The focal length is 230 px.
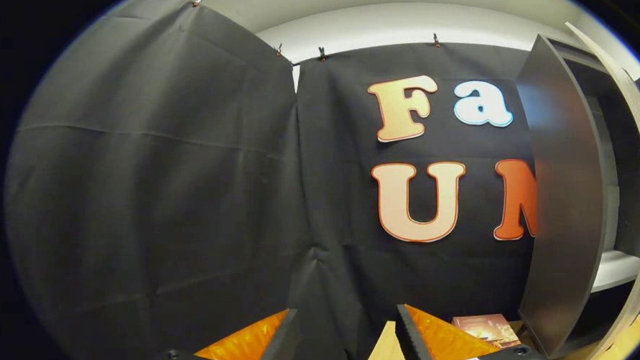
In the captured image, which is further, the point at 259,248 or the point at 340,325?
the point at 340,325

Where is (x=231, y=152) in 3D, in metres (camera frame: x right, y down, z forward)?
(-0.263, -0.097, 0.647)

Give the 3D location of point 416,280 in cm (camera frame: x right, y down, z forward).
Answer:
(35.7, 42.3, 72.7)

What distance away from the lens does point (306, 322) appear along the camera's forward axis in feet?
2.296

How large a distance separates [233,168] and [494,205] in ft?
2.767

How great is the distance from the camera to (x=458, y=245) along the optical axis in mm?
655

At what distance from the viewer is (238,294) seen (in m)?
0.549

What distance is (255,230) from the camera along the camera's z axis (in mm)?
670

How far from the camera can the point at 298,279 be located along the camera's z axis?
75.8 centimetres

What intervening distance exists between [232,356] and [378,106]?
95.3cm

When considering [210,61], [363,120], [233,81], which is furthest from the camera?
[363,120]

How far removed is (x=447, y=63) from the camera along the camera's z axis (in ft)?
2.483

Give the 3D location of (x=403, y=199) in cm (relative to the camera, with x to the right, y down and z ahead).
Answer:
(30.0, 7.6, 78.6)

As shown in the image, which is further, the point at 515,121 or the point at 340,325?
the point at 340,325

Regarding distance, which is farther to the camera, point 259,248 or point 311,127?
point 311,127

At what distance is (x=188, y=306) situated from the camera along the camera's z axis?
16.09 inches

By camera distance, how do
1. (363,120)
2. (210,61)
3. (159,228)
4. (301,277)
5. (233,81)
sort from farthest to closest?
(363,120) → (301,277) → (233,81) → (210,61) → (159,228)

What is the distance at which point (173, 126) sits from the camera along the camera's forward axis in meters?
0.474

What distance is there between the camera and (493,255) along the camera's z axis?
0.576 m

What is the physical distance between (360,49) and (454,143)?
69.1 centimetres

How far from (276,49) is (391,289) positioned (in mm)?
1300

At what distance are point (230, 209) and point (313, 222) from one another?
380mm

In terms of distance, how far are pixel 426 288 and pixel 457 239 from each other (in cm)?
24.7
